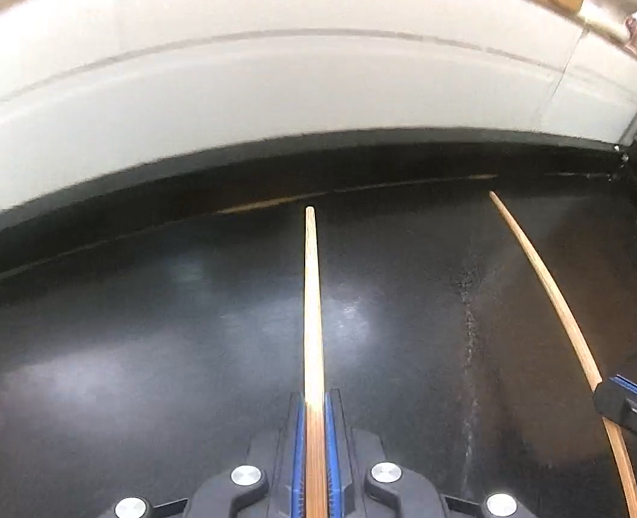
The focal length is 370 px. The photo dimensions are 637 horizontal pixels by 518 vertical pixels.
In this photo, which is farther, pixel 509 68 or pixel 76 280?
pixel 509 68

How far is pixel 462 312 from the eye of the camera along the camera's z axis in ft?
0.85

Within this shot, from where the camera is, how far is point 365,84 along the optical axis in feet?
0.83

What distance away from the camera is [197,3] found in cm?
16.5

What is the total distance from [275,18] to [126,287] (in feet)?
0.66

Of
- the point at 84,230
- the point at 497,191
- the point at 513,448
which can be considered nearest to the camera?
the point at 513,448

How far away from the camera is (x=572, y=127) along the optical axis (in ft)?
1.22

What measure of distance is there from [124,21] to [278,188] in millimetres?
171

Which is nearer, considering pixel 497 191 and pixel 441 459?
pixel 441 459

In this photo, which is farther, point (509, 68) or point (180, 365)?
point (509, 68)

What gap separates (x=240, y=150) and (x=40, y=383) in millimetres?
211

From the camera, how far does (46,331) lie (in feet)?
0.65

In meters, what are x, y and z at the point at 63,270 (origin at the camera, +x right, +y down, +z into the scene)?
(-0.191, 0.002, 0.230)

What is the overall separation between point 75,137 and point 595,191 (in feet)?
2.10

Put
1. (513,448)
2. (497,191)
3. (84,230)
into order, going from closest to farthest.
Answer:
(513,448) < (84,230) < (497,191)

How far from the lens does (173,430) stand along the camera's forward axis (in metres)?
0.18

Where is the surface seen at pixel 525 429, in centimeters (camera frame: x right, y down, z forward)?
(14.5, 11.2, 20.7)

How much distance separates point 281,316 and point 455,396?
126mm

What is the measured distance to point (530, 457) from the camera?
193 millimetres

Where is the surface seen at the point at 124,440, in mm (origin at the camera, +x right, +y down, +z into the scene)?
(-110, 99, 168)

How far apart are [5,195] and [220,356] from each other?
19.9cm

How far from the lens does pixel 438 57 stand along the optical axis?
249mm

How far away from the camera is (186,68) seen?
0.640 feet
